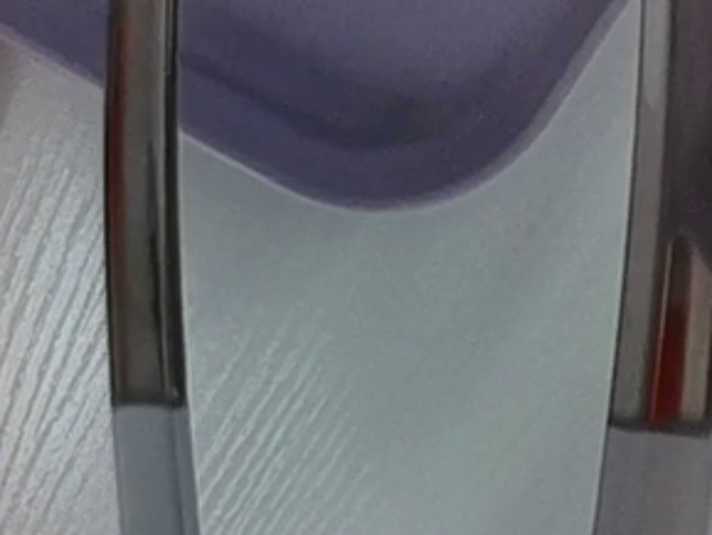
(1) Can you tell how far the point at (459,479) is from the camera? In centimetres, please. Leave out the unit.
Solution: 18.7
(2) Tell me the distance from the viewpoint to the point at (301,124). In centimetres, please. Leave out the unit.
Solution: 15.0
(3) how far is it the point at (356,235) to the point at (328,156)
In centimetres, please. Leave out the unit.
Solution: 1.9
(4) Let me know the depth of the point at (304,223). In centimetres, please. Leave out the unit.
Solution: 16.0
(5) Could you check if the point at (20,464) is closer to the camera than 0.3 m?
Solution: yes
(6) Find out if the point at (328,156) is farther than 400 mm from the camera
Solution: no
